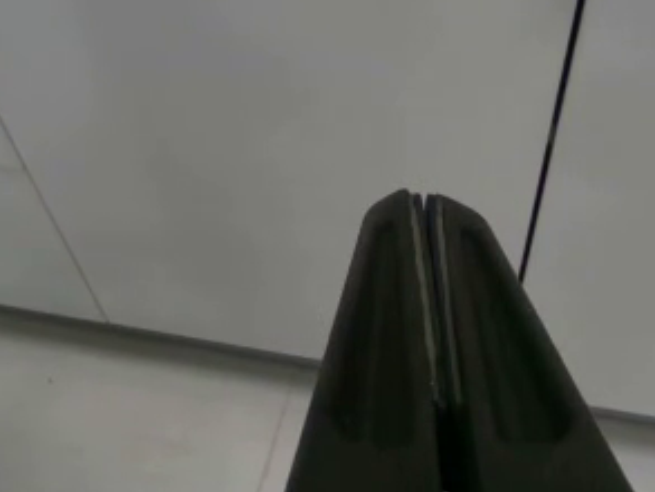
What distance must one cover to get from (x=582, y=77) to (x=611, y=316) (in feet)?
0.83

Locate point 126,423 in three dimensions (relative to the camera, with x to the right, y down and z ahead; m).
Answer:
(-0.216, 0.193, 0.803)

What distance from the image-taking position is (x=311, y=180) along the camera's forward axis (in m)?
0.54

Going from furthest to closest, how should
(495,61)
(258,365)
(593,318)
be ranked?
(258,365) > (593,318) > (495,61)

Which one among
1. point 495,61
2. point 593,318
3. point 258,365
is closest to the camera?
point 495,61

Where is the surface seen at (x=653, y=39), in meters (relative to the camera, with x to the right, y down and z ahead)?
(0.187, -0.118, 0.402)

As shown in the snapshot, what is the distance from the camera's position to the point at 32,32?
1.592ft

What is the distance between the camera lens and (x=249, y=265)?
63.3 cm

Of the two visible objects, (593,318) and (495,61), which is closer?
(495,61)

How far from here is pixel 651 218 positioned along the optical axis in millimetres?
509

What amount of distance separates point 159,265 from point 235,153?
17.7 cm

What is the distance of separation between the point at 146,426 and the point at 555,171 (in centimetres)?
52.8

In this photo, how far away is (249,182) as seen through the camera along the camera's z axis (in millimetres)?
553

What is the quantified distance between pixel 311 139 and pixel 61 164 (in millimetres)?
211

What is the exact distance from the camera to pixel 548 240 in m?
0.55

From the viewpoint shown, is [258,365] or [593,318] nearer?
[593,318]

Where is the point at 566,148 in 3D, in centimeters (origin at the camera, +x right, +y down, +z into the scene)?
(16.0, -6.5, 47.5)

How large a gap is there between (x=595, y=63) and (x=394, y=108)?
0.13m

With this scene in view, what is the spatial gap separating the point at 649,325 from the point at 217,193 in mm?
375

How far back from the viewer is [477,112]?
0.46 m

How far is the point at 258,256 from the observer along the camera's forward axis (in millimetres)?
619

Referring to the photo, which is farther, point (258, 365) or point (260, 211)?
point (258, 365)

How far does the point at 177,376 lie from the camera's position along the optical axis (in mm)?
837
